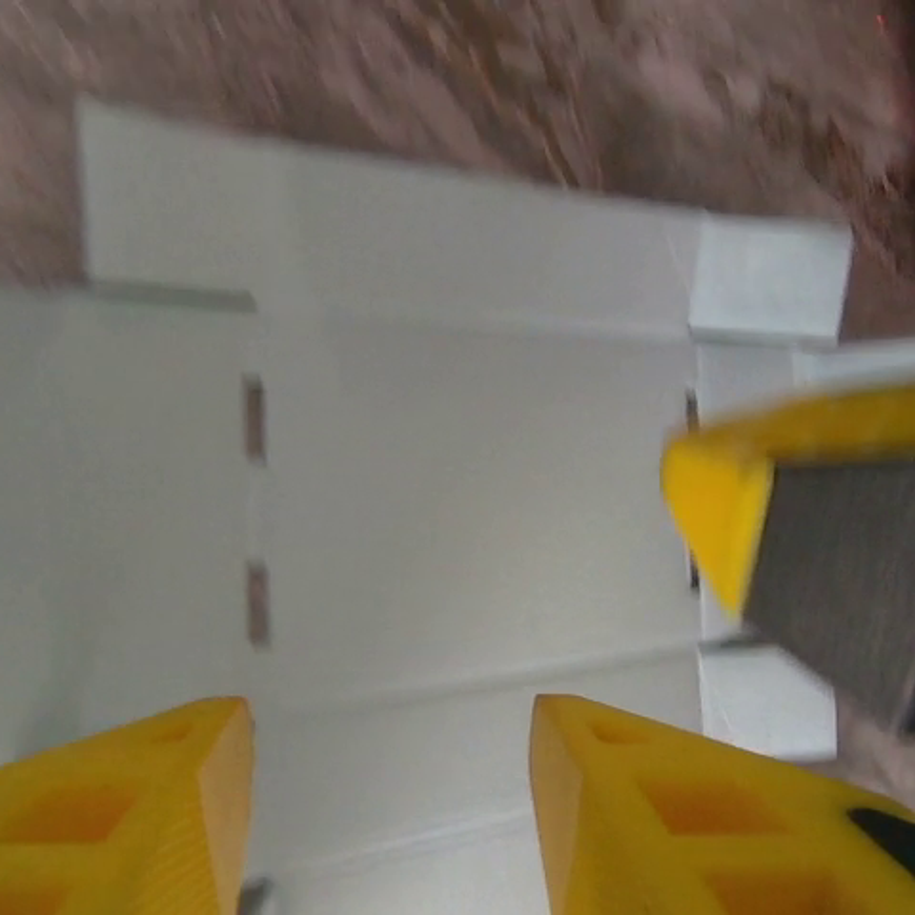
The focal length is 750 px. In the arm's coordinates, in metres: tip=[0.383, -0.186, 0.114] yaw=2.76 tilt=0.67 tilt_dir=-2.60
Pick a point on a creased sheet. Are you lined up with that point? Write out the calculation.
Creased sheet: at (466, 515)
Going straight down, the gripper lands at: (217, 629)
Offset right in the picture: about 0.069 m
Offset up in the picture: about 0.028 m
Picture right, in the arm's axes = (cos(yaw), sin(yaw)) = (cos(2.76), sin(2.76)) = (-0.928, 0.372)
Picture up, in the arm's axes = (-sin(yaw), cos(yaw)) = (-0.372, -0.928)
Move = offset right * picture right + offset up * picture up = 0.069 * (-0.928, 0.372) + 0.028 * (-0.372, -0.928) = (-0.074, 0.000) m
Target = tip + move = (0.383, -0.186) + (-0.074, 0.000) = (0.309, -0.186) m
Distance to move = sqrt((-0.074)^2 + 0.000^2) = 0.074 m
Lined up (within 0.02 m)? 0.074 >= 0.02, so no
